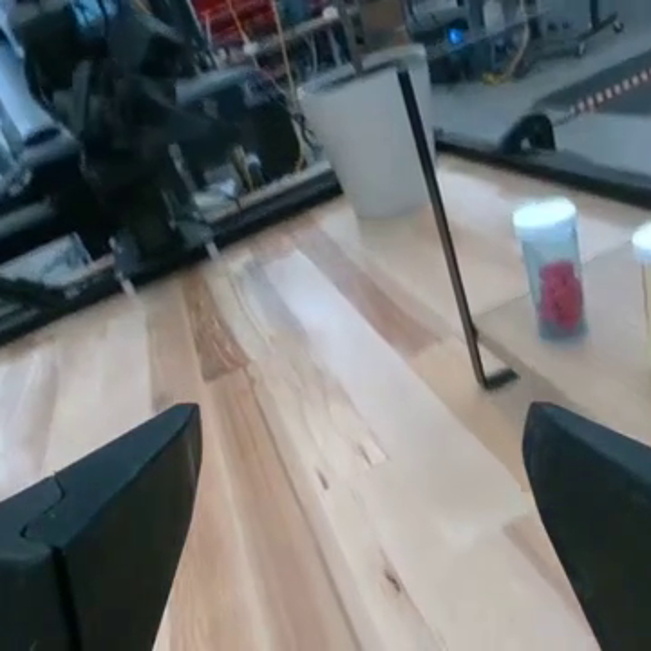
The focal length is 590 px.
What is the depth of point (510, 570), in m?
0.237
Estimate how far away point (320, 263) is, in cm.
57.5
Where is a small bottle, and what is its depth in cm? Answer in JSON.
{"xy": [547, 217], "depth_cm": 25.1}
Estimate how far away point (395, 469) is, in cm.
30.6
